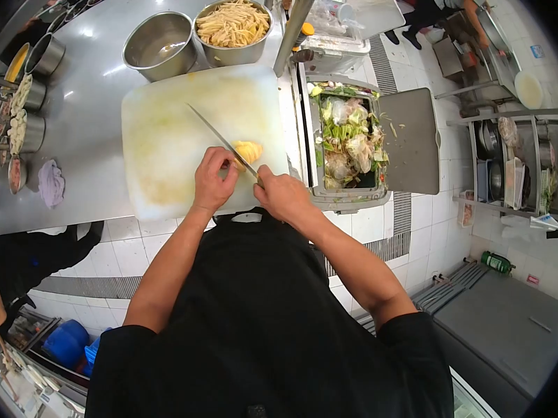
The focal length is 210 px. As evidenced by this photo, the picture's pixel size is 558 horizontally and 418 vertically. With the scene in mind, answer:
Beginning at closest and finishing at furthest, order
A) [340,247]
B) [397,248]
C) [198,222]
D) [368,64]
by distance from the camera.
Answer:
1. [340,247]
2. [198,222]
3. [368,64]
4. [397,248]

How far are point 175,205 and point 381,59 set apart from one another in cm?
200.7

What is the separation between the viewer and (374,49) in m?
1.401

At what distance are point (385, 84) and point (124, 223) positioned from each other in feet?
7.768

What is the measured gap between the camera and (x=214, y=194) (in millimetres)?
401

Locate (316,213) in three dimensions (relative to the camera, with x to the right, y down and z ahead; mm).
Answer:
(66, 8, 373)

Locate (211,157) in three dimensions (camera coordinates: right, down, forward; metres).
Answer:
(-0.128, -0.098, 0.386)

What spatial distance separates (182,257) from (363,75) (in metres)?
1.758

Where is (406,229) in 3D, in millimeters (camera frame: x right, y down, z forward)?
(1146, 179, 1660)

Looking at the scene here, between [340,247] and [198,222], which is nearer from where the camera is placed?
[340,247]

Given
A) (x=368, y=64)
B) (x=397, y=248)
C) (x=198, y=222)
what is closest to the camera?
(x=198, y=222)

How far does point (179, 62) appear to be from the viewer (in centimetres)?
36.8

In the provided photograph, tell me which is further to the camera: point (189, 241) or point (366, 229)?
point (366, 229)

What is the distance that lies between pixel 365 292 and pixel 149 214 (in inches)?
19.39

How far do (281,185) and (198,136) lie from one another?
21.9 centimetres

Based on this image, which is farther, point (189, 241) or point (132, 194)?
point (132, 194)

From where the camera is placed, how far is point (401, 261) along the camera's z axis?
170.5 centimetres

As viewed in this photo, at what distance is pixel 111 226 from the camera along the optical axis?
122.2 cm

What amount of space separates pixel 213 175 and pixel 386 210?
60.14 inches

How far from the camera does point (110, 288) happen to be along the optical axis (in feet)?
4.403

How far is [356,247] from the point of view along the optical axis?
34.7 centimetres

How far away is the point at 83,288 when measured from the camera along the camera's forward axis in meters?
1.259

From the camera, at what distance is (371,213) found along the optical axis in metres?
1.535
